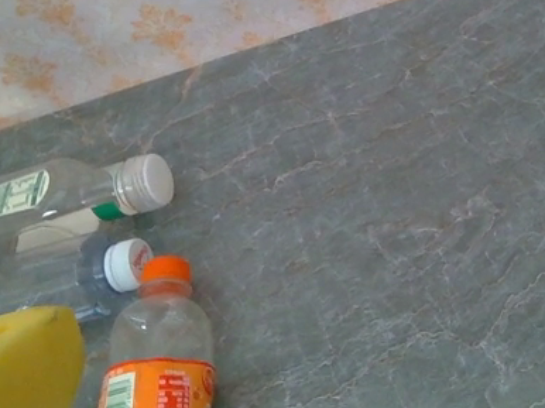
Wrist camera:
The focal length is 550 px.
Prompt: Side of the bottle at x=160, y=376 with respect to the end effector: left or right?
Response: left

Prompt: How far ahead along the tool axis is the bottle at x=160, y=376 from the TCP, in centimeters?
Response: 13

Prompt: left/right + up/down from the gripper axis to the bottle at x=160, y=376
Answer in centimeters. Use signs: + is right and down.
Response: [-10, 17]

